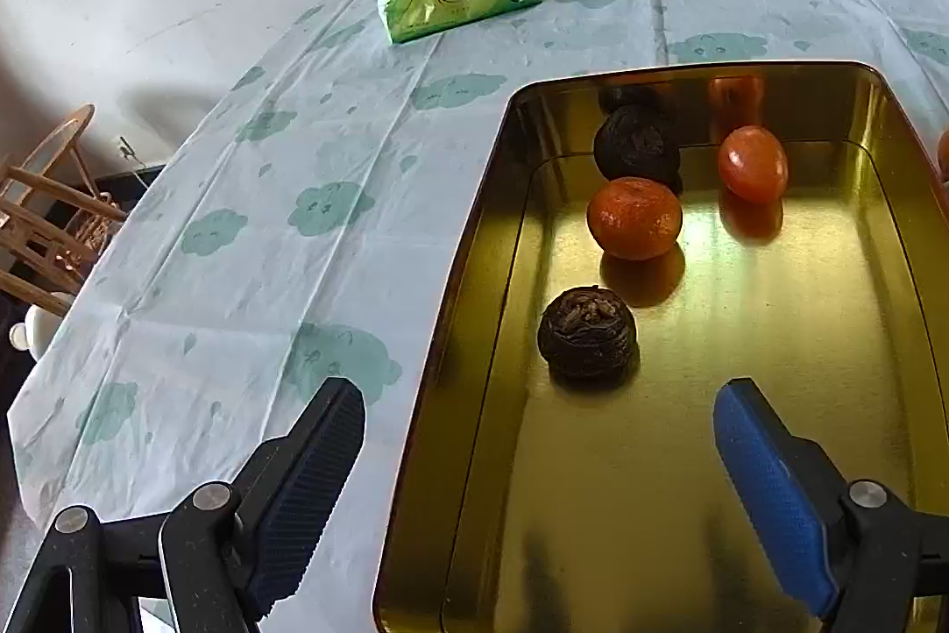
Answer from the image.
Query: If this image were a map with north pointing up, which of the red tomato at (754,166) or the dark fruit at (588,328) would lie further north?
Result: the red tomato
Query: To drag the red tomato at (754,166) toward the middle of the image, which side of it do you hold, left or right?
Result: left
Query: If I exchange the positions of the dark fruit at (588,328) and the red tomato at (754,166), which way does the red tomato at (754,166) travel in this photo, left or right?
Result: left
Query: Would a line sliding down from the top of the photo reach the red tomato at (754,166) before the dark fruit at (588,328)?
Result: yes
